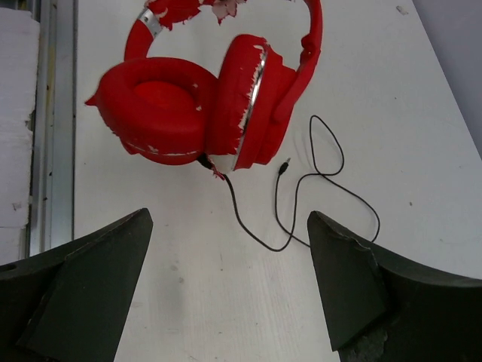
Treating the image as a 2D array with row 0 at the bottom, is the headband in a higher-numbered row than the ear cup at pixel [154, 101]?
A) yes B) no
A)

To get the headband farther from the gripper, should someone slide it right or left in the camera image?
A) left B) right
A)

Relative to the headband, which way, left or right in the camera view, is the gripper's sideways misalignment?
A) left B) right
B)

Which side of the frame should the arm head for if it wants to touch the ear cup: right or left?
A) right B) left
B)

